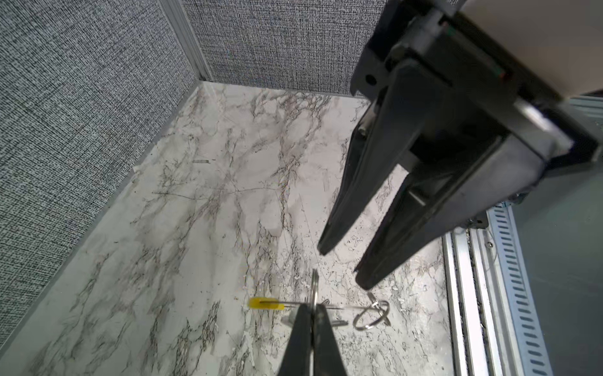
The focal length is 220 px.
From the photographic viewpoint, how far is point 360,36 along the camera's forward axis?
0.570 m

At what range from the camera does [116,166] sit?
1.780ft

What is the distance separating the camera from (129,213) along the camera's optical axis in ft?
1.593

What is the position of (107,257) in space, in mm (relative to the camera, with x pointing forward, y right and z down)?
(438, -381, 129)

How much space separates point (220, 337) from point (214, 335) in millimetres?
11

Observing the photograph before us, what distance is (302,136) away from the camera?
568mm

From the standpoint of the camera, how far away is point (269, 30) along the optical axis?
0.617 metres

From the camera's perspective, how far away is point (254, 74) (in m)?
0.738

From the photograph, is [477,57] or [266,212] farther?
[266,212]

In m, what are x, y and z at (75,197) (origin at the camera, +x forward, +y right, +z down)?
(0.473, -0.473, 0.019)

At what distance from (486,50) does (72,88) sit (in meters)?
0.658

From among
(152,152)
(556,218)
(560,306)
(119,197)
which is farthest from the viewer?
(152,152)

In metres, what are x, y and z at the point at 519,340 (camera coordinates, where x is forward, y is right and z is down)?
(0.314, 0.338, 0.220)

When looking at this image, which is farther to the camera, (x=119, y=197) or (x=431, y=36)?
(x=119, y=197)

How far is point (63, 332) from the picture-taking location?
0.376m

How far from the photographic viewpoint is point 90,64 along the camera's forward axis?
1.567 ft

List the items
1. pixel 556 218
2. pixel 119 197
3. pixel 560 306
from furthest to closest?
pixel 119 197 > pixel 556 218 > pixel 560 306

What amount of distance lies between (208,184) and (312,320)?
18.95 inches

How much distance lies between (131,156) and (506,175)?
713 millimetres

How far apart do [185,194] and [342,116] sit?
17.19 inches

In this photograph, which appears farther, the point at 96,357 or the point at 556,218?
the point at 556,218

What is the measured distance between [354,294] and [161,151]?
0.562 metres

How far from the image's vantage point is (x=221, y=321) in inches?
14.30
